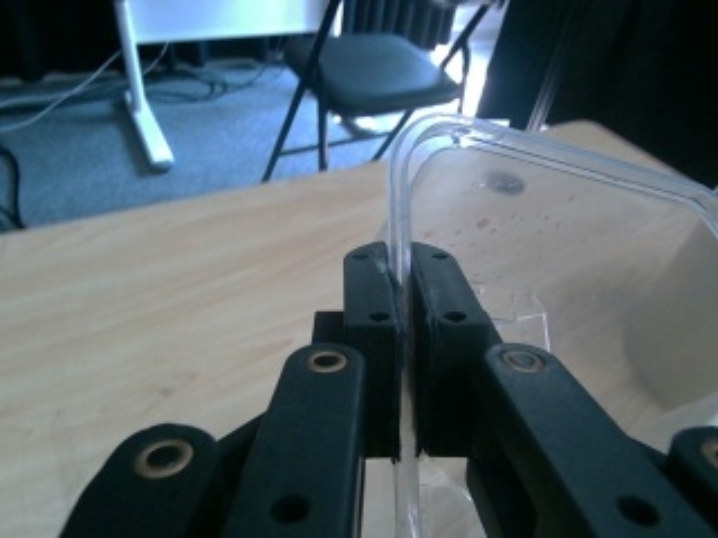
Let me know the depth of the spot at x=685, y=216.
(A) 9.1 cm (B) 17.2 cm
(B) 17.2 cm
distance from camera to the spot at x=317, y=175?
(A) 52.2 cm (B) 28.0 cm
(A) 52.2 cm
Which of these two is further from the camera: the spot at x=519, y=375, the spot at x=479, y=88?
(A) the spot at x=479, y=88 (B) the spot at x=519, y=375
(A) the spot at x=479, y=88
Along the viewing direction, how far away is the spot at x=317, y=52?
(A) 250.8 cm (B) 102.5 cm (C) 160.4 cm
(B) 102.5 cm
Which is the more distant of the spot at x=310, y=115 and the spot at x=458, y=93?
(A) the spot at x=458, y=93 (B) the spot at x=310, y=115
(B) the spot at x=310, y=115
